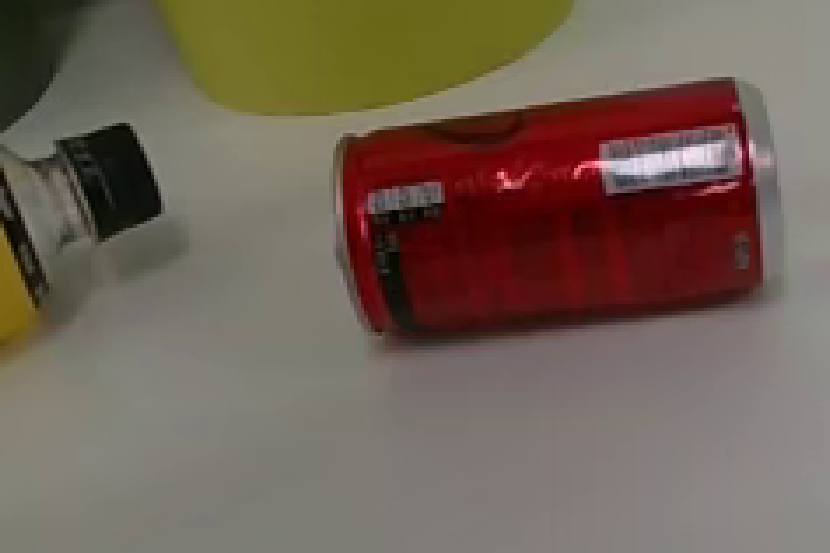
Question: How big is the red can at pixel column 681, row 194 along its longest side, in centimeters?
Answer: 10.4 cm

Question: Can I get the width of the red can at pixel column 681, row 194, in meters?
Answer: 0.052 m

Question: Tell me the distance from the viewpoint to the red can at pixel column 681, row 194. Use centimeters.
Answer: 32.0 cm

